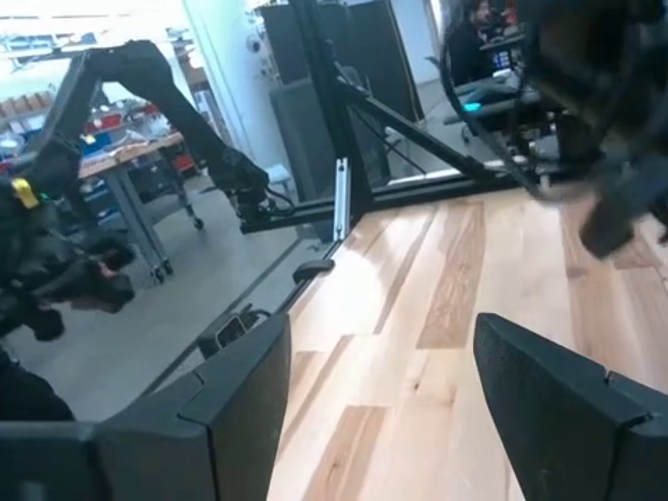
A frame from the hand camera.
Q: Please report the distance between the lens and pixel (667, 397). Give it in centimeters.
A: around 6.4 centimeters
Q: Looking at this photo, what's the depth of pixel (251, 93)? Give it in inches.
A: around 156.6 inches
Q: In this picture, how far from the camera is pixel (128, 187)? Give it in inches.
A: around 136.9 inches
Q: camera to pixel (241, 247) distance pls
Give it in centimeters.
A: around 375.7 centimeters
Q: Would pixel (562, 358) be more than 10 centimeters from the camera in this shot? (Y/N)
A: N
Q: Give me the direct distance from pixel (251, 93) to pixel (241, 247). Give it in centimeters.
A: around 136.2 centimeters
